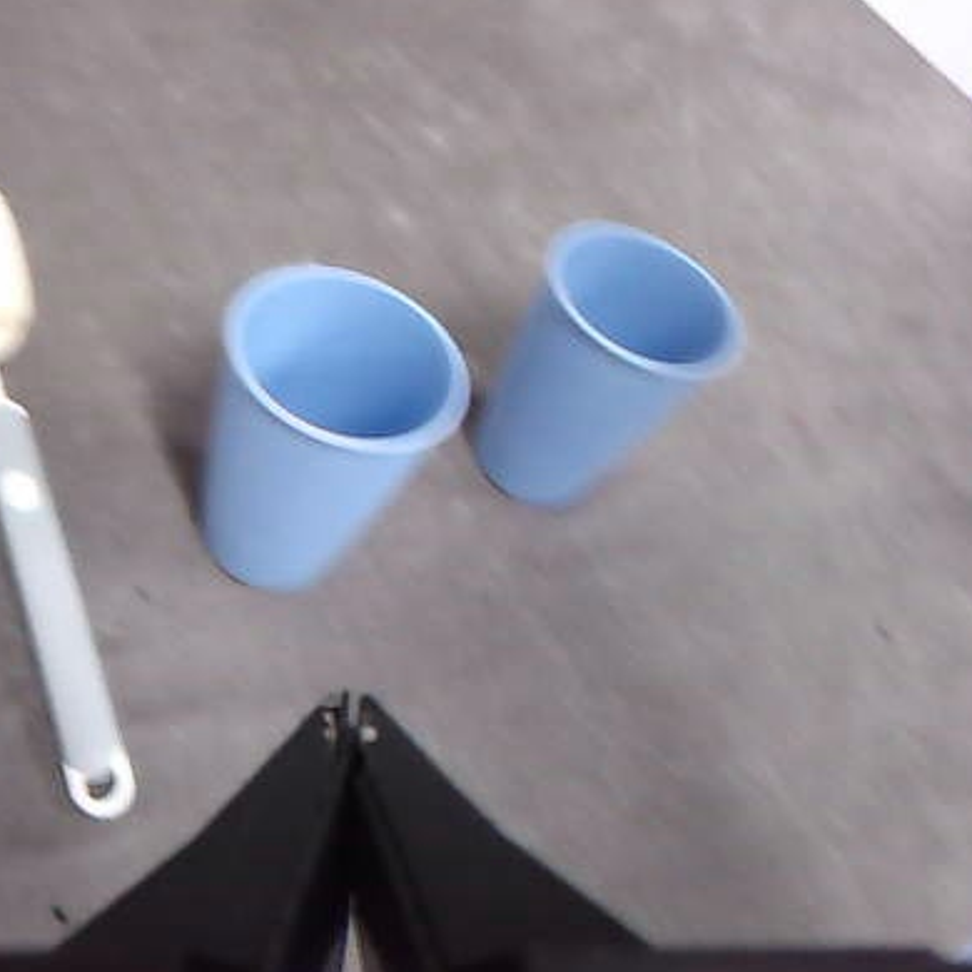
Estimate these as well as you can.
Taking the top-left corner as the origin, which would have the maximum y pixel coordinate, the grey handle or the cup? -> the grey handle
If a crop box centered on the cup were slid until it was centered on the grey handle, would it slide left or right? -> left
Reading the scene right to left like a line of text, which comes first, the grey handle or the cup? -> the cup
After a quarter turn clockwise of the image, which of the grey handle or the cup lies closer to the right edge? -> the cup
